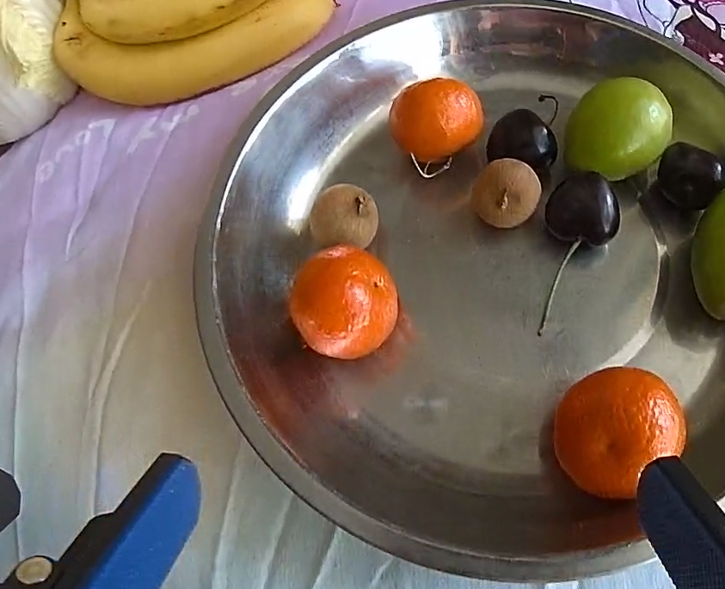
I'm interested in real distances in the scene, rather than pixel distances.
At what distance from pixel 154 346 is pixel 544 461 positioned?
0.514ft

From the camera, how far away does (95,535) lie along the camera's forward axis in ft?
0.251

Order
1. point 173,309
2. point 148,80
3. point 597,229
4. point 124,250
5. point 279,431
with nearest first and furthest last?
point 279,431, point 597,229, point 173,309, point 124,250, point 148,80

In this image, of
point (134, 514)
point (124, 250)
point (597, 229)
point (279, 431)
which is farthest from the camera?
point (124, 250)

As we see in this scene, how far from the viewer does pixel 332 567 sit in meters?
0.155

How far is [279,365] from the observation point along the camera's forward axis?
0.586 feet

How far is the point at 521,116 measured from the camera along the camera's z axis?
194 mm

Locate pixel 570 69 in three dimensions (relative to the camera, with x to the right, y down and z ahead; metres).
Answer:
(0.095, -0.106, 0.217)

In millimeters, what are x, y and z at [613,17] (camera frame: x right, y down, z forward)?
(112, -129, 198)

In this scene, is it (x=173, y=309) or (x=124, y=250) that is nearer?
(x=173, y=309)

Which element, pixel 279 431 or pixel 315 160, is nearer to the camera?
pixel 279 431

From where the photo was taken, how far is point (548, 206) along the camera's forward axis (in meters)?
0.186

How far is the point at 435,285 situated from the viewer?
0.195m

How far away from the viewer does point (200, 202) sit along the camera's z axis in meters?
0.233

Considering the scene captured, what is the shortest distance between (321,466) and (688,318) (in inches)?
5.52

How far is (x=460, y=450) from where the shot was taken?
16.7cm

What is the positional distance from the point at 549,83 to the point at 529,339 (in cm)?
12.6

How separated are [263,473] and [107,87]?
9.09 inches

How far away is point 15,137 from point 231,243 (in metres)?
0.233

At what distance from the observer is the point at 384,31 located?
0.215m

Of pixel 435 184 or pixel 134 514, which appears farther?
pixel 435 184

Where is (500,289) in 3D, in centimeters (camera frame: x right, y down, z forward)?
(5.1, -0.2, 18.9)

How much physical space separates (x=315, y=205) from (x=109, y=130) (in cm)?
16.5
